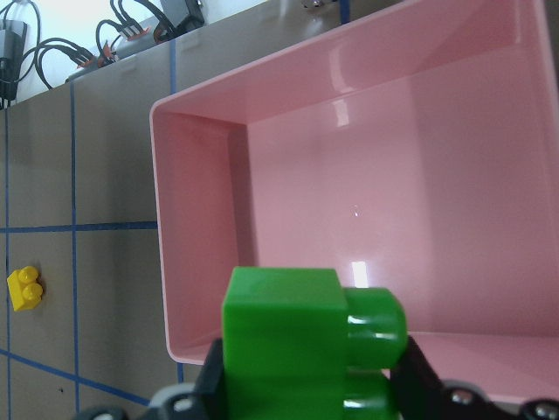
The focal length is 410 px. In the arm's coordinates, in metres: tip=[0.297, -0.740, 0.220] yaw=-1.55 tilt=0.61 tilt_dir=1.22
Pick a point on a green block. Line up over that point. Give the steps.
Green block: at (301, 337)
Where the gripper would land: (311, 356)
Gap right in the image: about 0.016 m (measured in the arm's xy plane; from this camera angle, the point appears left of the landing spot)
Gap up in the image: about 0.015 m
Image right, in the arm's axes = (cos(yaw), sin(yaw)) = (cos(-1.55), sin(-1.55)) = (0.021, -1.000)
Image up, in the arm's axes = (-sin(yaw), cos(yaw)) = (1.000, 0.021)
Move = gap right * image right + gap up * image up = 0.016 * (0.021, -1.000) + 0.015 * (1.000, 0.021) = (0.015, -0.016) m
New position = tip + move = (0.297, -0.740) + (0.015, -0.016) = (0.312, -0.756) m
Distance to move = sqrt(0.015^2 + (-0.016)^2) = 0.022 m
Lined up before the move (within 0.02 m)? 0.022 >= 0.02, so no
